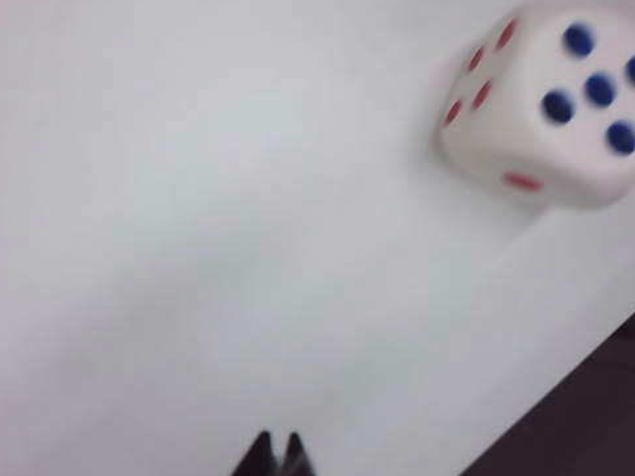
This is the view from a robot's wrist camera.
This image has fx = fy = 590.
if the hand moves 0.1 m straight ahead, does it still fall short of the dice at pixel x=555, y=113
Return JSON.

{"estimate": true}

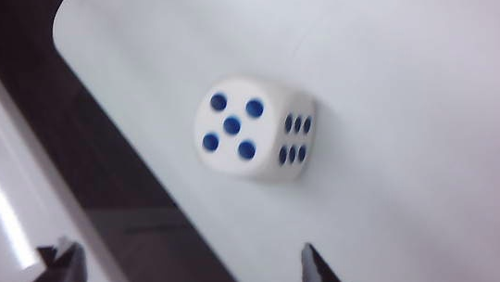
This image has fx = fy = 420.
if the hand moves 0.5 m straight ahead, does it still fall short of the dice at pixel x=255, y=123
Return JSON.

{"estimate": false}

